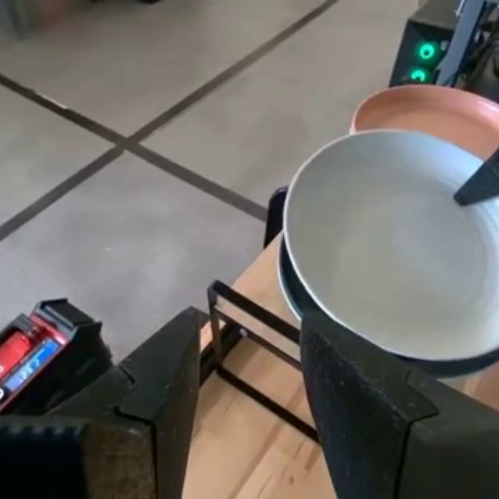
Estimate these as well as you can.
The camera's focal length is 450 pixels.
Give me the side offset to the off-white plate at (423, 269), measured from the fingertips. In centimeters, please. Roughly is fine. -> Probably 16 cm to the right.
